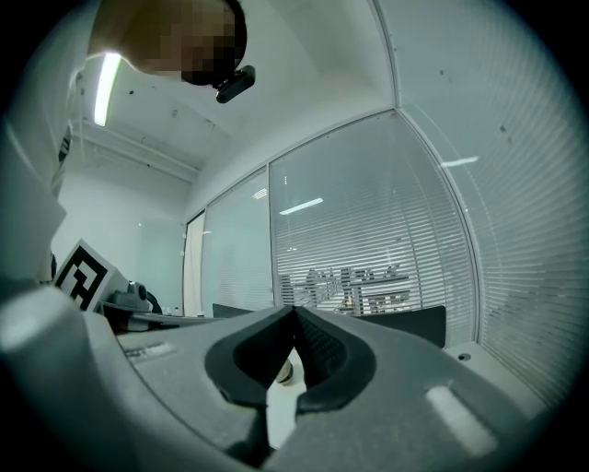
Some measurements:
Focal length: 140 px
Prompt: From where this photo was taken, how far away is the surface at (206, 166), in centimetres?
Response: Roughly 222.0 centimetres.

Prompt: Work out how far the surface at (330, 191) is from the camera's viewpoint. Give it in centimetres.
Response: Depth: 89.8 centimetres.

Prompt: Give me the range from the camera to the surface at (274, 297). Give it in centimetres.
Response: About 96.6 centimetres.

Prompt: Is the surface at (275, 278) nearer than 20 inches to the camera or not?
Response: no

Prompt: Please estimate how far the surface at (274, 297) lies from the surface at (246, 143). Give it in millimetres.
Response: Approximately 1889 millimetres.

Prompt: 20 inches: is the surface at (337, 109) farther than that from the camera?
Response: yes

